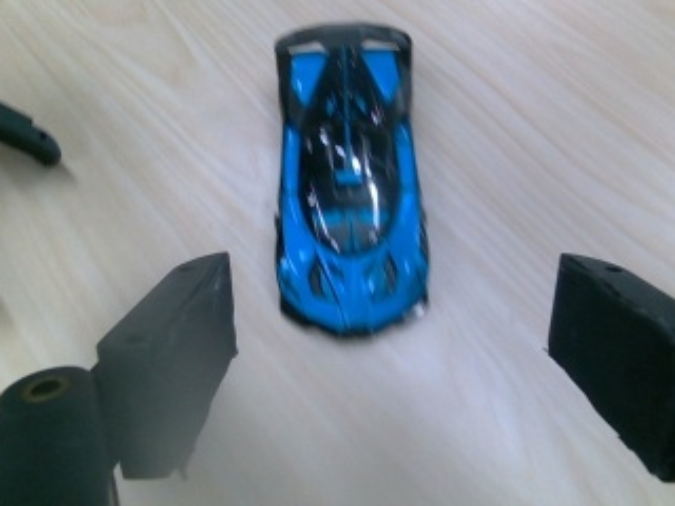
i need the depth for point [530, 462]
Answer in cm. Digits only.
18.6
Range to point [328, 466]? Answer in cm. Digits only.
18.8
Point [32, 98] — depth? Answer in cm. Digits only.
26.0
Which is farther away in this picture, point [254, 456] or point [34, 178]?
point [34, 178]
